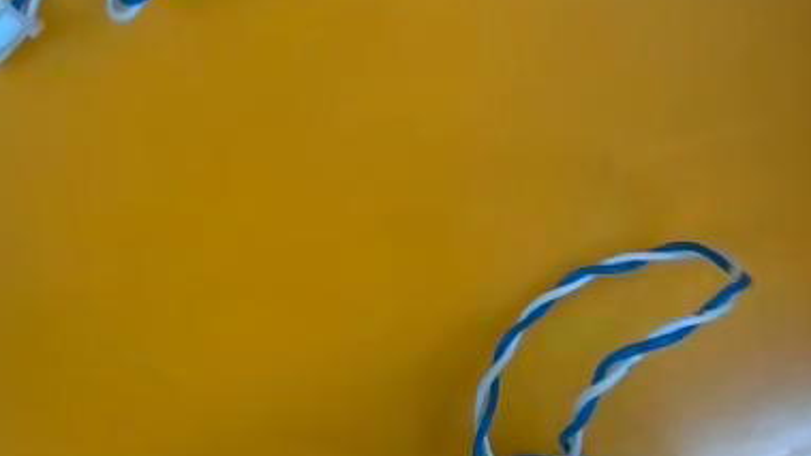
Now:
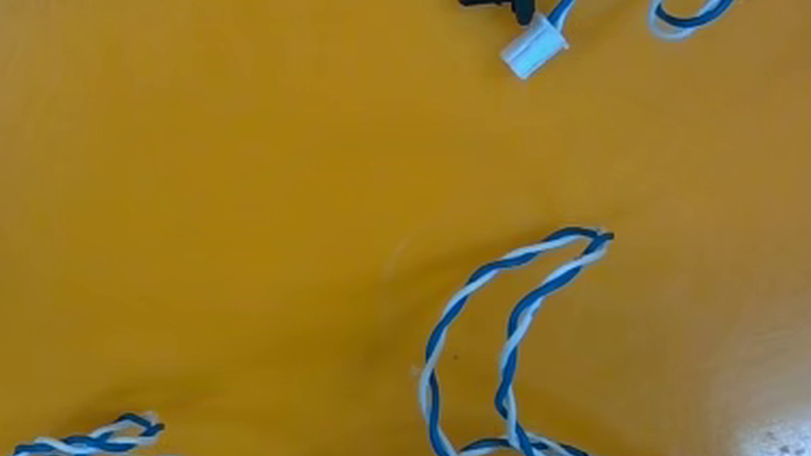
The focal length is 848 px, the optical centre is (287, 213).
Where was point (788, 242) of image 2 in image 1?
[365, 269]
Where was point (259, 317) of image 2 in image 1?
out of view
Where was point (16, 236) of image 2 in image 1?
out of view
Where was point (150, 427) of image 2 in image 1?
out of view
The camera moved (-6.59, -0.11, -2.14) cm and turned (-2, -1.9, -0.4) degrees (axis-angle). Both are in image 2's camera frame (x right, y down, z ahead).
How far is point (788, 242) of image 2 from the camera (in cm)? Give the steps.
Match in image 1: (365, 269)
Lens distortion: small
Corrected for the turn = (365, 269) rotated by (2, 1.9, 0.4) degrees = (393, 240)
Disparity in x = 393 - 788 = -395 px
Pixels from centre = 393 - 287 = 106 px
Depth = (focal length * move right - pixels from centre * move ahead) / disparity = (848 * (-6.59) - 106 * (-2.14)) / (-395) = (-5588.32 - (-226.84)) / (-395) = -5361.48 / (-395) = 13.6 cm
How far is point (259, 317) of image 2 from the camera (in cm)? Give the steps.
Match in image 1: out of view, so can't triangulate
Depth by eye ~ 13.6 cm
